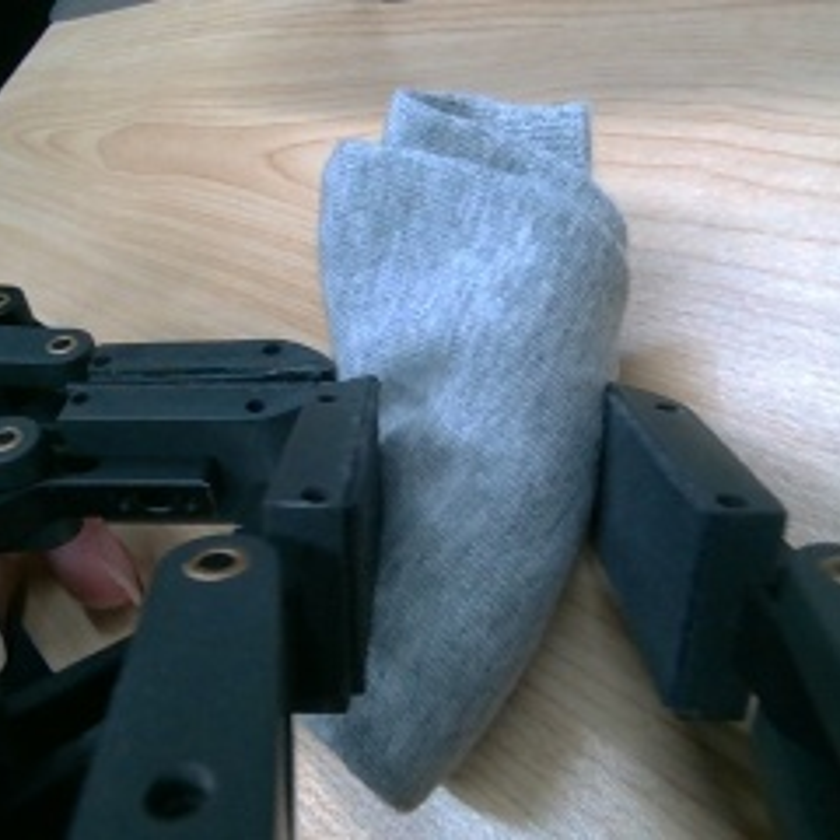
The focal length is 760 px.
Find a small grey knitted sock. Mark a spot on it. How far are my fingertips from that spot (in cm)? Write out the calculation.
Where the fingertips would meet: pixel (485, 464), depth ≈ 11.2 cm
Small grey knitted sock: pixel (470, 229), depth ≈ 9.2 cm
Forward = object depth - fingertip depth = 9.2 - 11.2 = -2.0 cm
Right of the fingertips ≈ -0.3 cm
Down from the fingertips ≈ -3.0 cm
Straight-line distance = √(forward² + right² + down²) = √((-2.0)² + (-0.3)² + (-3.0)²) = 3.6 cm
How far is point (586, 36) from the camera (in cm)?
16.7
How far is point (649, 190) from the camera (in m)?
0.137
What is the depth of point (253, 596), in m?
0.061
